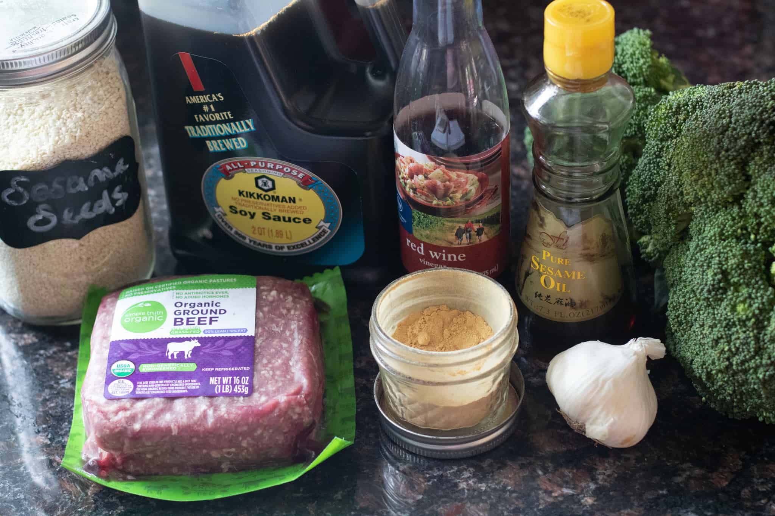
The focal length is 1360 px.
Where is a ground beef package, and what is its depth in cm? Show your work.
Position in the image: (212, 384)
Endpoints: (74, 414), (351, 351)
Span in pixels = √((351 − 74)² + (414 − 351)²) = 284 px
Physical span ≈ 13.6 cm
Depth = focal length × physical span ÷ span in pixels = 1360 × 13.6 ÷ 284 = 65.1 cm
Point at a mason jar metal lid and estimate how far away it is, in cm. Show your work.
Position in the image: (453, 437)
Endpoints: (388, 436), (515, 419)
Span in pixels = √((515 − 388)² + (436 − 419)²) = 128 px
Physical span ≈ 6.2 cm
Depth = focal length × physical span ÷ span in pixels = 1360 × 6.2 ÷ 128 = 65.9 cm
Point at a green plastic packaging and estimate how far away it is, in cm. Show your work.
Position in the image: (250, 479)
Endpoints: (71, 470), (350, 368)
Span in pixels = √((350 − 71)² + (470 − 368)²) = 297 px
Physical span ≈ 14.7 cm
Depth = focal length × physical span ÷ span in pixels = 1360 × 14.7 ÷ 297 = 67.3 cm
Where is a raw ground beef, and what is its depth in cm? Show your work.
Position in the image: (220, 415)
Endpoints: (83, 453), (322, 357)
Span in pixels = √((322 − 83)² + (453 − 357)²) = 258 px
Physical span ≈ 12.2 cm
Depth = focal length × physical span ÷ span in pixels = 1360 × 12.2 ÷ 258 = 64.3 cm
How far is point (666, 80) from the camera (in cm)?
74.1
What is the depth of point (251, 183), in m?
0.719
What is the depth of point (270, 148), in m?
0.703
